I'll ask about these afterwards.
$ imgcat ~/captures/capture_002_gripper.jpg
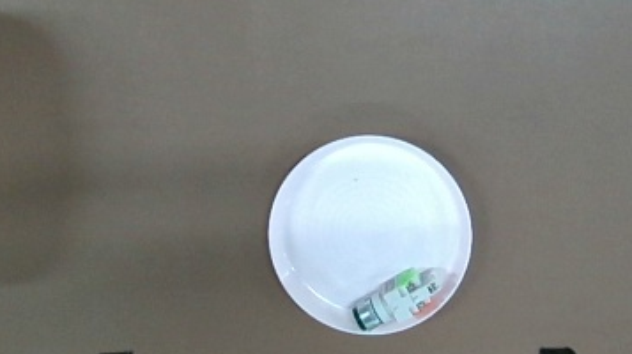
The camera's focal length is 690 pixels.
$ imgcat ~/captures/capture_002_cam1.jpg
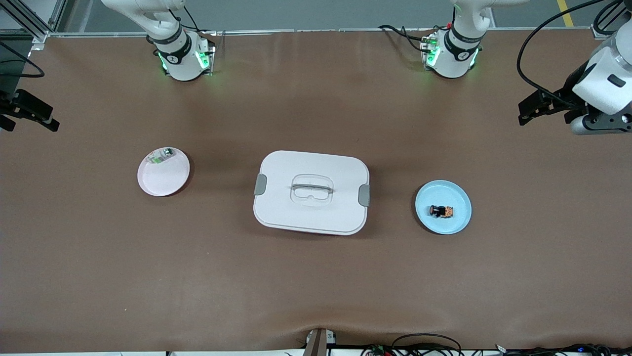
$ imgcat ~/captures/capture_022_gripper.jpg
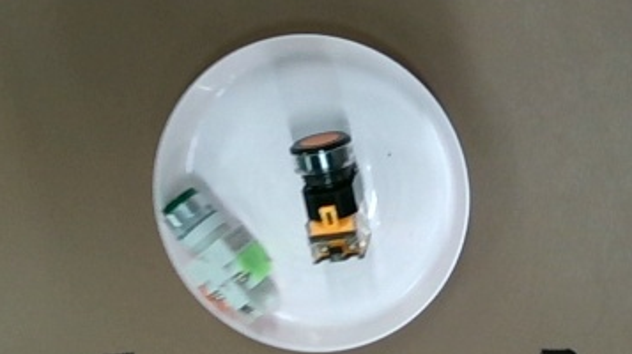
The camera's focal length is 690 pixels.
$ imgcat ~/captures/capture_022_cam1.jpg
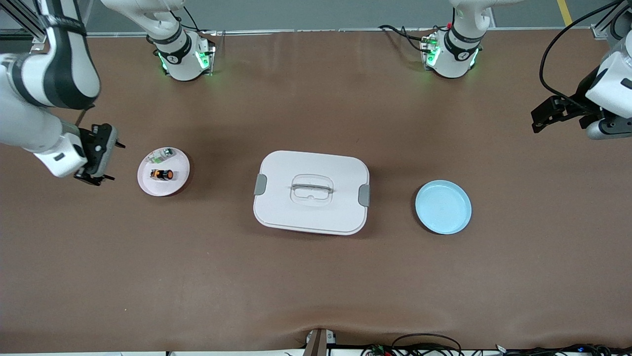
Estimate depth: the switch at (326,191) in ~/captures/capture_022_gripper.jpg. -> approximately 37.2 cm
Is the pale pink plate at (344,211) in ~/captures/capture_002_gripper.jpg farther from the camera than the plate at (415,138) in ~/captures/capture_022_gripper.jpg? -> yes
